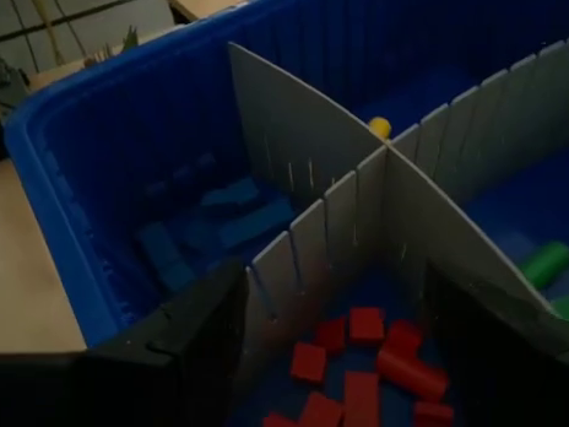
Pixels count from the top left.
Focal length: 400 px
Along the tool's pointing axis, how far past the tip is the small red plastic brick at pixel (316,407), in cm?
The forward distance from the fingertips along the gripper's axis to the small red plastic brick at pixel (316,407) is 15.3 centimeters.
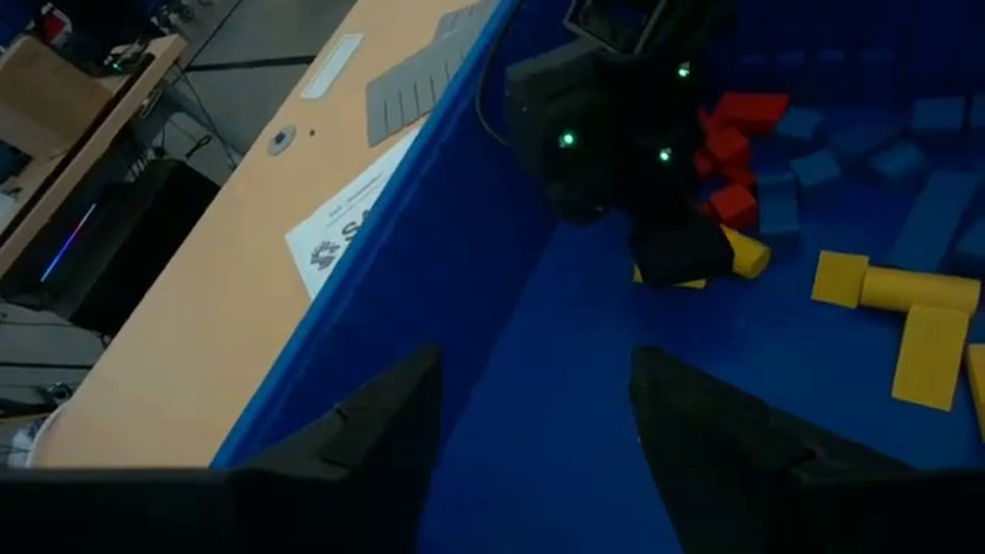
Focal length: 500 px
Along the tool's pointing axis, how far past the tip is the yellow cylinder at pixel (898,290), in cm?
The forward distance from the fingertips along the gripper's axis to the yellow cylinder at pixel (898,290) is 22.5 centimeters.
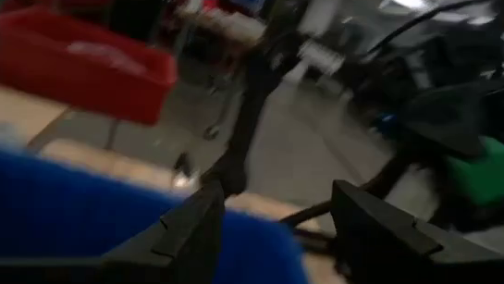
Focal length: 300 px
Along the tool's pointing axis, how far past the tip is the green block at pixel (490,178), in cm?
The forward distance from the fingertips along the gripper's axis to the green block at pixel (490,178) is 12.9 centimeters.
